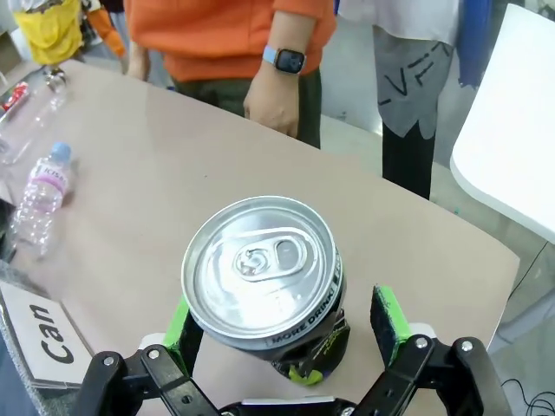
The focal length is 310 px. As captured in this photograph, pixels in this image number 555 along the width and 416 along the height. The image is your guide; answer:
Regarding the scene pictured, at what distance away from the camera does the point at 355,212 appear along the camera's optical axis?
0.893 feet

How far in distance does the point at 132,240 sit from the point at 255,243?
0.741ft

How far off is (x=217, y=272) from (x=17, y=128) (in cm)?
76.6

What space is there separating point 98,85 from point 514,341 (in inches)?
42.72

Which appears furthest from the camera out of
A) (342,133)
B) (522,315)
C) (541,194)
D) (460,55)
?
(342,133)

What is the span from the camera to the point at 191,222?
290 millimetres

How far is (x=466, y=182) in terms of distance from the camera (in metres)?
0.288

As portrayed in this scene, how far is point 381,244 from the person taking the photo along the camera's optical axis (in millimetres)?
249

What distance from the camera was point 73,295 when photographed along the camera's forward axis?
0.838 ft

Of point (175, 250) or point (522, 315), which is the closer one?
point (175, 250)

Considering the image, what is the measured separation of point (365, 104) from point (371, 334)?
147.5 cm

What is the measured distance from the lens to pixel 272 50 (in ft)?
1.290

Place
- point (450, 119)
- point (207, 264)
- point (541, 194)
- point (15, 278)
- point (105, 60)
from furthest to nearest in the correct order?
point (105, 60)
point (450, 119)
point (541, 194)
point (15, 278)
point (207, 264)

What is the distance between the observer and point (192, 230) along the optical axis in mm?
284

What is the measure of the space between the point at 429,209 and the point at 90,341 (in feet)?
1.072

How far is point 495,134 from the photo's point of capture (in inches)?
12.60

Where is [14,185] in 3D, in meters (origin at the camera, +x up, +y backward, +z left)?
(0.047, -0.390, 0.444)

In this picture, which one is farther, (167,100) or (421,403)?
(167,100)

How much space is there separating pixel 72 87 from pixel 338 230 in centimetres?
70.9

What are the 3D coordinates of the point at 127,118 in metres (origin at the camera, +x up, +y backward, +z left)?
(0.148, -0.433, 0.234)

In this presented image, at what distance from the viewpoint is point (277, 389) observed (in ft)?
0.629

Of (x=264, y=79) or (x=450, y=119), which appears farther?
(x=450, y=119)

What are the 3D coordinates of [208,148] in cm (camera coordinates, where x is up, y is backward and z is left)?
(7.6, -35.3, 8.2)
